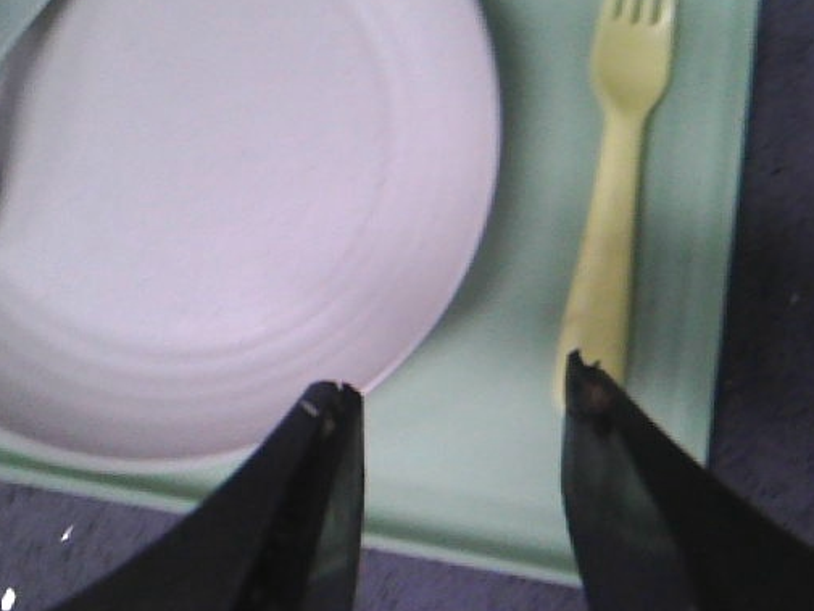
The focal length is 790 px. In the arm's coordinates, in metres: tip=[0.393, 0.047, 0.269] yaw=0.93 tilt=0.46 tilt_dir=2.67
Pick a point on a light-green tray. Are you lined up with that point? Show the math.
Light-green tray: pixel (465, 426)
Spot straight below the gripper: (497, 356)
Offset right in the image ≈ -0.012 m
Offset up in the image ≈ -0.023 m
Image right, in the arm's axes = (cos(yaw), sin(yaw)) = (cos(0.93), sin(0.93)) = (0.598, 0.802)
Image up, in the arm's axes = (-sin(yaw), cos(yaw)) = (-0.802, 0.598)
Move = offset right × image right + offset up × image up = -0.012 × (0.598, 0.802) + (-0.023) × (-0.802, 0.598) = (0.011, -0.023) m
New position = tip + move = (0.393, 0.047) + (0.011, -0.023) = (0.404, 0.024) m
Distance to move = √(0.011² + (-0.023)²) = 0.025 m
Lined up (within 0.02 m)? 0.025 ≥ 0.02, so no
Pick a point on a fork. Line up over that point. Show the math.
Fork: pixel (632, 47)
Spot straight below the gripper: (497, 356)
Offset right in the image ≈ 0.048 m
Offset up in the image ≈ 0.103 m
Image right, in the arm's axes = (cos(yaw), sin(yaw)) = (cos(0.93), sin(0.93)) = (0.598, 0.802)
Image up, in the arm's axes = (-sin(yaw), cos(yaw)) = (-0.802, 0.598)
Move = offset right × image right + offset up × image up = 0.048 × (0.598, 0.802) + 0.103 × (-0.802, 0.598) = (-0.054, 0.100) m
New position = tip + move = (0.393, 0.047) + (-0.054, 0.100) = (0.339, 0.147) m
Distance to move = √((-0.054)² + 0.100²) = 0.114 m
Lined up already (within 0.02 m)? 0.114 ≥ 0.02, so no
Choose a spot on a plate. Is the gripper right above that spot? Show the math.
Plate: pixel (249, 112)
Spot straight below the gripper: (497, 356)
Offset right in the image ≈ -0.083 m
Offset up in the image ≈ 0.086 m
Image right, in the arm's axes = (cos(yaw), sin(yaw)) = (cos(0.93), sin(0.93)) = (0.598, 0.802)
Image up, in the arm's axes = (-sin(yaw), cos(yaw)) = (-0.802, 0.598)
Move = offset right × image right + offset up × image up = -0.083 × (0.598, 0.802) + 0.086 × (-0.802, 0.598) = (-0.119, -0.015) m
New position = tip + move = (0.393, 0.047) + (-0.119, -0.015) = (0.274, 0.032) m
Distance to move = √((-0.119)² + (-0.015)²) = 0.120 m
Lined up (within 0.02 m)? 0.120 ≥ 0.02, so no
